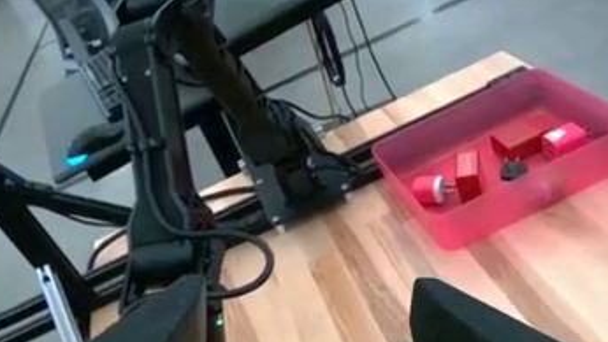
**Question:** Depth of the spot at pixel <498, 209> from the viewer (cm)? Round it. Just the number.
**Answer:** 66

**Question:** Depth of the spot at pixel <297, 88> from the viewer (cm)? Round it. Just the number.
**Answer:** 304

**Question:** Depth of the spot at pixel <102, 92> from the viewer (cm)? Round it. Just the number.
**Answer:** 128

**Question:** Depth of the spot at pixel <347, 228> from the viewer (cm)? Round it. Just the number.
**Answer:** 77

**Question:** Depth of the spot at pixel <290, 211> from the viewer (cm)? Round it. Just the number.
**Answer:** 81

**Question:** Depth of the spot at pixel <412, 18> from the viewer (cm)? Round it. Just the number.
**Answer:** 322

